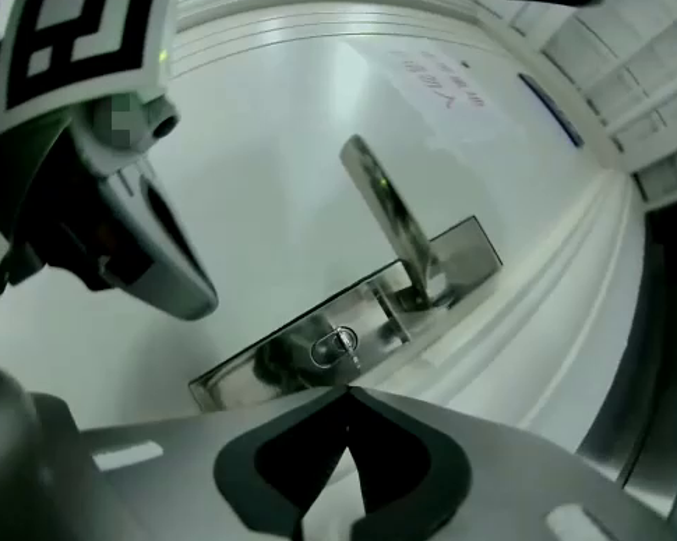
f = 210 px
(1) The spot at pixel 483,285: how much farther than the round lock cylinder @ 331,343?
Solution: 3.2 cm
